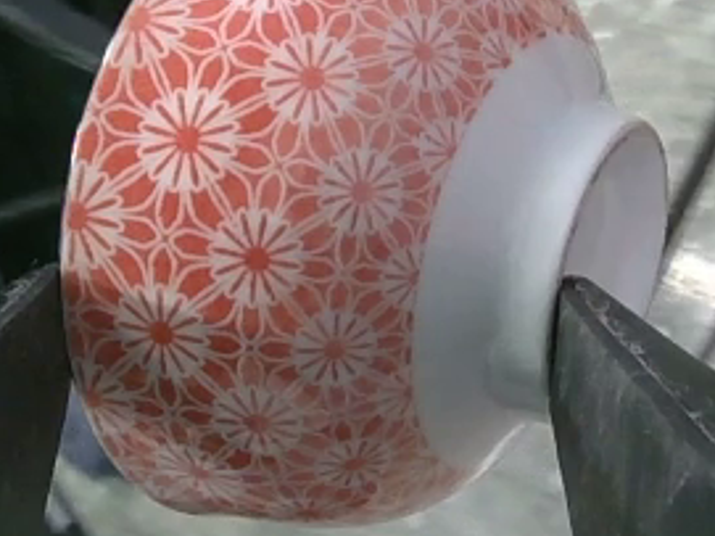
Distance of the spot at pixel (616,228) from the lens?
Its depth is about 15.3 cm.
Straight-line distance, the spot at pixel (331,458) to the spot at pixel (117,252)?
Roughly 4.0 cm.
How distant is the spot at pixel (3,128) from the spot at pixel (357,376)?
About 11.6 cm, straight-line.
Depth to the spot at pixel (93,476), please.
It's roughly 62.0 cm from the lens.
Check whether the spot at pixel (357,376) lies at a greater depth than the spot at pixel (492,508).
no
